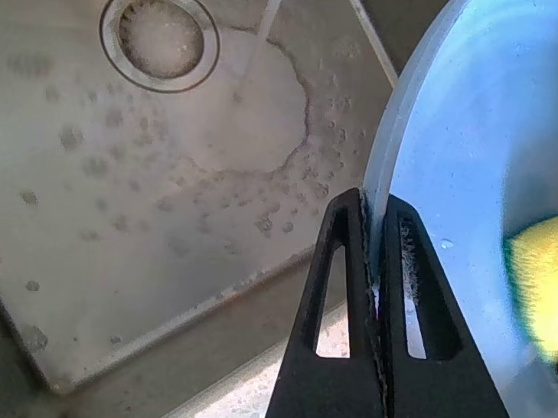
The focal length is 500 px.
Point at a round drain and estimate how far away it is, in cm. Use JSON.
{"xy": [160, 37], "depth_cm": 49.1}
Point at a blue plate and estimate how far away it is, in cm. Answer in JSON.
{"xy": [548, 121], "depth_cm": 18.6}
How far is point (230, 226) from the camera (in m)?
0.494
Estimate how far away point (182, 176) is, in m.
0.481
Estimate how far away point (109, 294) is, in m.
0.440
